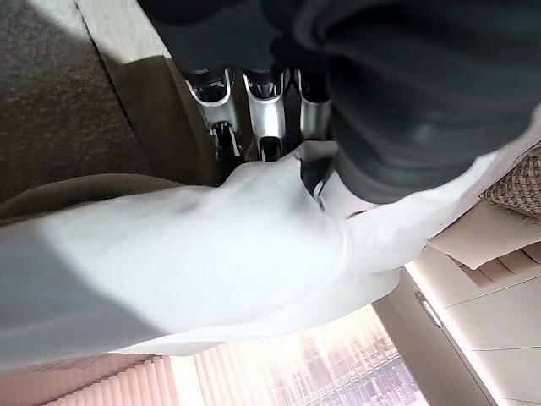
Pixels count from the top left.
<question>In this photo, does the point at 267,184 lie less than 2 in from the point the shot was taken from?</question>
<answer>Nope</answer>
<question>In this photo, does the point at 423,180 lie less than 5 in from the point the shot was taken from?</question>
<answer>Yep</answer>
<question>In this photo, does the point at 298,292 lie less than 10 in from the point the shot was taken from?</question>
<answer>Yep</answer>
